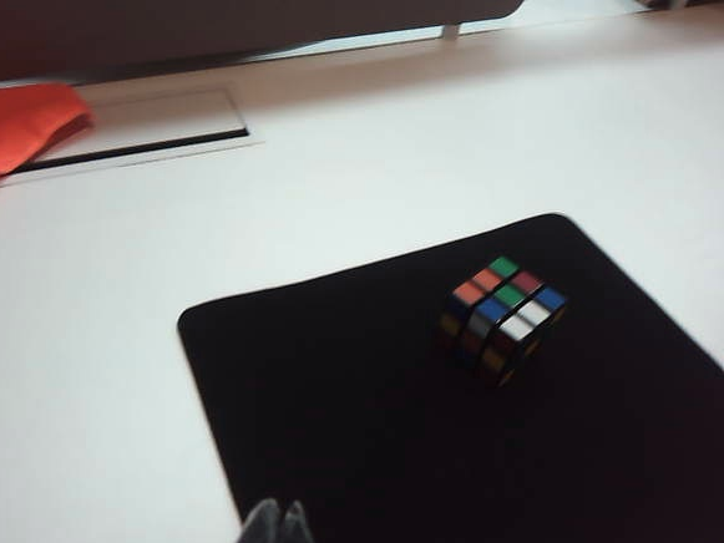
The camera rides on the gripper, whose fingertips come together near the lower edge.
1. What's the along-axis gap between the gripper tips and the cube located at (x=497, y=316)?
251 mm
2. Which way must you shift to be aligned with the cube located at (x=497, y=316): left or right?
right
